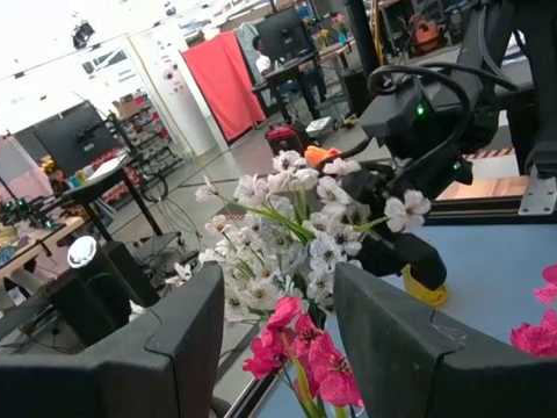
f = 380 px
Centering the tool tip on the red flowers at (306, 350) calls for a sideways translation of 2.4 centimeters right.
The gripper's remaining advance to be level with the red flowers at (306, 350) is 7.9 centimeters.
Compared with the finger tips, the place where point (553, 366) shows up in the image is lower.
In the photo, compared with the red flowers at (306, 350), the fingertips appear higher.
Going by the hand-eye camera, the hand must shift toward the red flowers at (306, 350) down.
